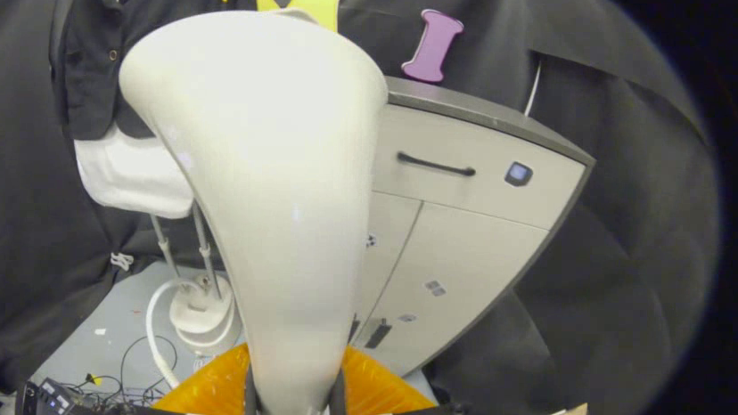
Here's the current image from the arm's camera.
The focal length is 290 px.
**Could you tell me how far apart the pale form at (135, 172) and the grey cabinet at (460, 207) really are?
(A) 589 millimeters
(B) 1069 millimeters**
(A) 589 millimeters

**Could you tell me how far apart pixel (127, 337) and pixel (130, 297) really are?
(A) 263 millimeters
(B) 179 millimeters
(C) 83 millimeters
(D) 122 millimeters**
(A) 263 millimeters

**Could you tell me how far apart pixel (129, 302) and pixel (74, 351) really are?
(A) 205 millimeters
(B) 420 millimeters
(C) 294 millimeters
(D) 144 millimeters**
(B) 420 millimeters

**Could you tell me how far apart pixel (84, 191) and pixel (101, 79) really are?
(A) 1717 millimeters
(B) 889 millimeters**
(B) 889 millimeters

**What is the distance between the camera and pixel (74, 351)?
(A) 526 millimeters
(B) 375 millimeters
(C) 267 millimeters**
(A) 526 millimeters

